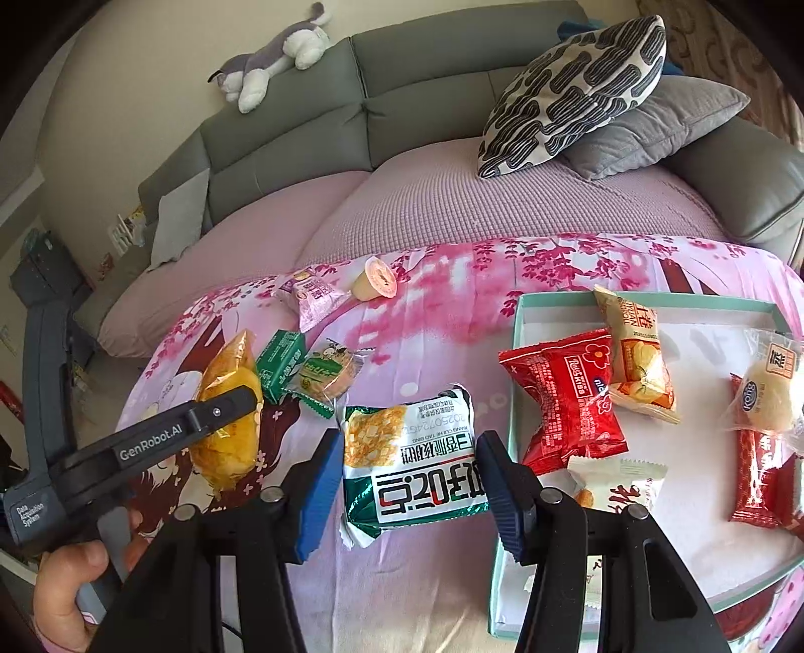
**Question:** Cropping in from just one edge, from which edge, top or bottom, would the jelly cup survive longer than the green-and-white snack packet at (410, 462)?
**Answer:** Bottom.

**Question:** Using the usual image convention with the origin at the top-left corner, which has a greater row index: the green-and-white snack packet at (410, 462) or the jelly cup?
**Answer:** The green-and-white snack packet.

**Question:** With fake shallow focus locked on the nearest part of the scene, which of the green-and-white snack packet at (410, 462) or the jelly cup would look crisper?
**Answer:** The green-and-white snack packet.

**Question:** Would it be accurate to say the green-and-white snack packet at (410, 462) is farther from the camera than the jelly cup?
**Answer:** No.

